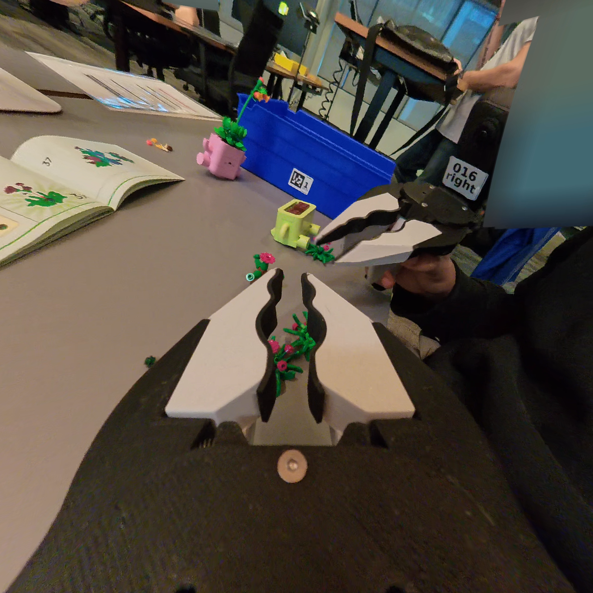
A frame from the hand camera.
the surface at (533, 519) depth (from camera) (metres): 0.14
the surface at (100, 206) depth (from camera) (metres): 0.23
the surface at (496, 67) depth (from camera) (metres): 1.20
